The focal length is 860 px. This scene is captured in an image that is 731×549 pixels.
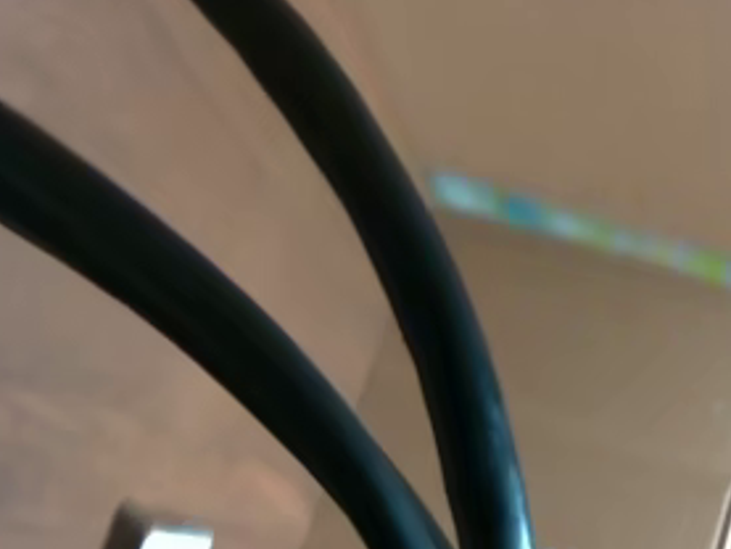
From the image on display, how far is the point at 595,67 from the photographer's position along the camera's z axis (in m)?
0.676

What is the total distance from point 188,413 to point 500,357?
1.438 ft

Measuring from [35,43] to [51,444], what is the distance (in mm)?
224

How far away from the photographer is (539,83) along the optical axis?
2.411 ft

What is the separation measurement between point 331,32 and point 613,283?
0.479m

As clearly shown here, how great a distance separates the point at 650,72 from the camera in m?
0.654

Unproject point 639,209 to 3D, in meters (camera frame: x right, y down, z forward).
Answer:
(0.292, -0.070, 0.885)

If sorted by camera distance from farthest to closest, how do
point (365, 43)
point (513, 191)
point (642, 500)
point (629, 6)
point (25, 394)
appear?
1. point (513, 191)
2. point (642, 500)
3. point (365, 43)
4. point (629, 6)
5. point (25, 394)

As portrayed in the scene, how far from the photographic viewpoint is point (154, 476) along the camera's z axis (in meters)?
0.631

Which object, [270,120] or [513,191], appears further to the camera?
[513,191]

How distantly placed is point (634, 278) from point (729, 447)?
0.739ft

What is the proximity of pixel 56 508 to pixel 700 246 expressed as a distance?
2.249ft

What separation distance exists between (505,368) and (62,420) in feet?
1.854

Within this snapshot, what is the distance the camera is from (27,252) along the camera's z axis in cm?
46.4

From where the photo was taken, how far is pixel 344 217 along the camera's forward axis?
0.815m

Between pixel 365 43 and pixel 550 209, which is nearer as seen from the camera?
pixel 365 43

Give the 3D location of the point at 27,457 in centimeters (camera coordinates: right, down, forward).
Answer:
(-18.3, 10.2, 50.6)

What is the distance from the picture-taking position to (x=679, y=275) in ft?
3.199

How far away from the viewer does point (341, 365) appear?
91.3 centimetres

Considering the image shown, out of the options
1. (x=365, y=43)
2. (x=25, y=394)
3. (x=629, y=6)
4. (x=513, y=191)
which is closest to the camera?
(x=25, y=394)

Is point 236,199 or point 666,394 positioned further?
point 666,394

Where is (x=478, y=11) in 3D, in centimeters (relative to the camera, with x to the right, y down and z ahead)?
(9.0, -20.4, 67.0)

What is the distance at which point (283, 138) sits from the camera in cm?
67.1
